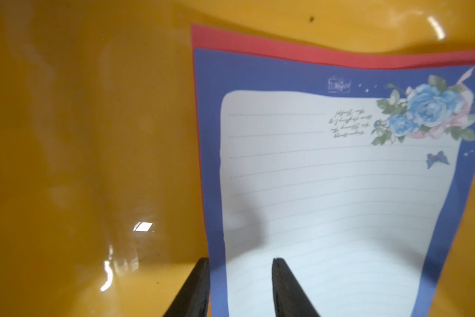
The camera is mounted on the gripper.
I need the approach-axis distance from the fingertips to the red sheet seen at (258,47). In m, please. 0.028 metres
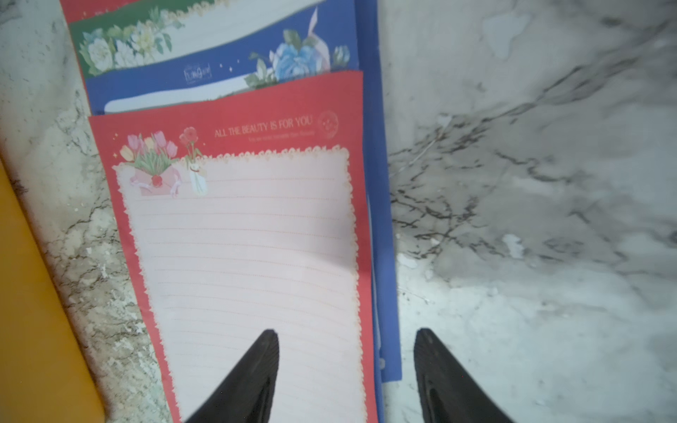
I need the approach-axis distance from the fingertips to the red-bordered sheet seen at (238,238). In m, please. 0.056 metres
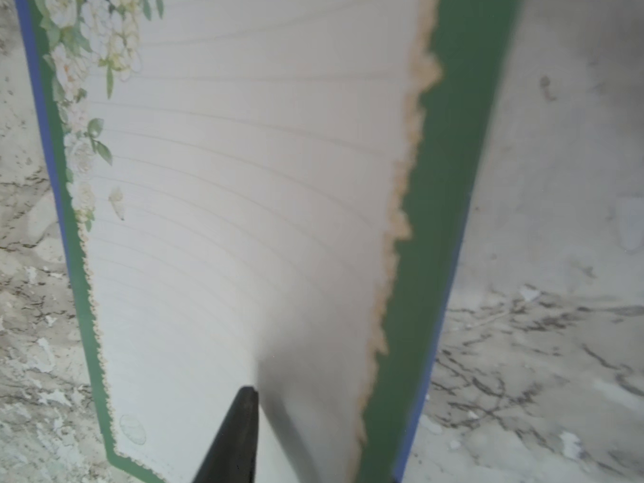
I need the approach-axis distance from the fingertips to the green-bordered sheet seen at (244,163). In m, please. 0.046 metres
